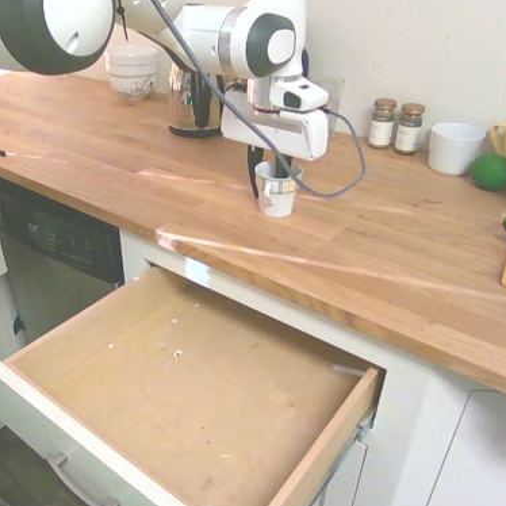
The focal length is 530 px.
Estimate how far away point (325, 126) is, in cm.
82.2
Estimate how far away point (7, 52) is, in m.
0.416
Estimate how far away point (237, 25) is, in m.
0.710
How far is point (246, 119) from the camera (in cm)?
89.7
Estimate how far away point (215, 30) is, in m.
0.729
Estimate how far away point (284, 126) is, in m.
0.847
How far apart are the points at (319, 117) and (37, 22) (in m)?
0.530
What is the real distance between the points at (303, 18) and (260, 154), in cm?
23.0
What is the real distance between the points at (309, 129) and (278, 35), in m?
0.151
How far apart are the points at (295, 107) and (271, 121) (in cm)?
6.9
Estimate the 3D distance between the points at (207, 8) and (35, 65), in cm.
41.8
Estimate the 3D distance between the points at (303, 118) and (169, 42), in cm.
22.9
